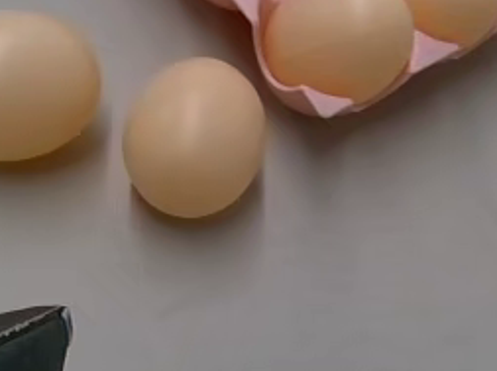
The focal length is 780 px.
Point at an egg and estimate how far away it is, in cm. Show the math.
Pixel: (4, 89)
Opposite edges: (5, 12), (5, 161)
Apparent size = 161 - 12 = 149 px
True size ~ 4.0 cm
Depth = focal length * true size / apparent size = 780 * 4.0 / 149 = 20.9 cm
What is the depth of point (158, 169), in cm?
20.6
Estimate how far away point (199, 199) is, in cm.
21.0
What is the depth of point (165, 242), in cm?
22.4
